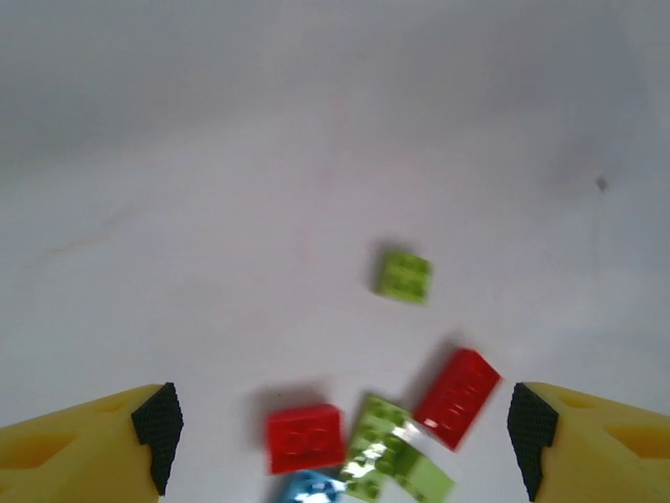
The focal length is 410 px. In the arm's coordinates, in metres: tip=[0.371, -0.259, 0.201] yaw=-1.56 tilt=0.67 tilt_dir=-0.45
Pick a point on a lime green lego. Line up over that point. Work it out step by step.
Lime green lego: pixel (405, 272)
Spot straight below the gripper: (247, 344)
Error right in the picture ≈ 0.105 m
Error up in the picture ≈ 0.046 m
Picture right, in the arm's axes = (cos(yaw), sin(yaw)) = (cos(-1.56), sin(-1.56)) = (0.011, -1.000)
Picture up, in the arm's axes = (-sin(yaw), cos(yaw)) = (1.000, 0.011)
Move = error right · picture right + error up · picture up = 0.105 · (0.011, -1.000) + 0.046 · (1.000, 0.011) = (0.047, -0.104) m
Goal = tip + move = (0.371, -0.259) + (0.047, -0.104) = (0.418, -0.363) m
Length of the move = √(0.047² + (-0.104)²) = 0.114 m
Lined up already (within 0.02 m)? 0.114 ≥ 0.02, so no
